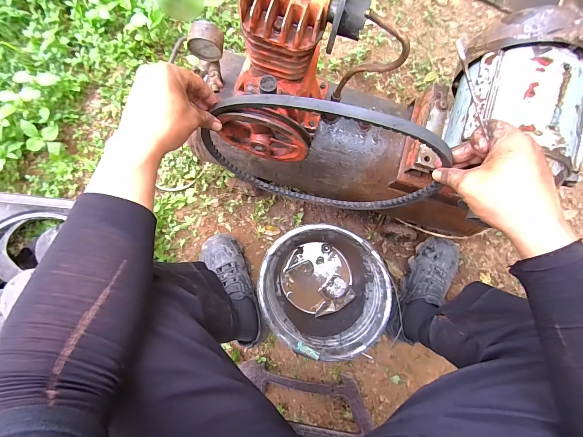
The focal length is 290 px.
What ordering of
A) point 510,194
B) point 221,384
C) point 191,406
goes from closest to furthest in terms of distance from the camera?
point 510,194
point 191,406
point 221,384

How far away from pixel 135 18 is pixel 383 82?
26.80 inches

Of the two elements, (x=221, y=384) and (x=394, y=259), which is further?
(x=394, y=259)

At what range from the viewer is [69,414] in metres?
0.203

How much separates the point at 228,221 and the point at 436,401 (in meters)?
0.608

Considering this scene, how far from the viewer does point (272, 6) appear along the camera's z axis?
0.306 m

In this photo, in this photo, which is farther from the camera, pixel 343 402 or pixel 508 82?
pixel 343 402

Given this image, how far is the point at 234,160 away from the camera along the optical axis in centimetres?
59.9

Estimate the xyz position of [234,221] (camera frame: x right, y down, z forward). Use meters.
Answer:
(-0.161, 0.008, 0.808)

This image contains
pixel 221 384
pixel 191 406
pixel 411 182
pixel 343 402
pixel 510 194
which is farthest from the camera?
pixel 343 402

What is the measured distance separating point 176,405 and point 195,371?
37mm

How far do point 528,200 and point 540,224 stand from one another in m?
0.024

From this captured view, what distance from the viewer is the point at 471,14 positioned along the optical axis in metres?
0.880

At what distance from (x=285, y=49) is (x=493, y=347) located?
0.479 metres

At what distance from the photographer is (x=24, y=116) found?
69.8 cm

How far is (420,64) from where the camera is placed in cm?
85.5

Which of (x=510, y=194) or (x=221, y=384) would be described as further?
(x=221, y=384)

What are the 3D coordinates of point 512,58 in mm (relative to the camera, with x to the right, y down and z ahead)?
(277, -201, 360)

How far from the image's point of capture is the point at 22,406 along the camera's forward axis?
7.68 inches

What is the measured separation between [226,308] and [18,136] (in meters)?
0.690

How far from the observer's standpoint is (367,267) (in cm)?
64.5

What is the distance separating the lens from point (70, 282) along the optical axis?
0.240 metres

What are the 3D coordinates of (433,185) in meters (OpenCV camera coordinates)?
(0.198, -0.047, 0.401)
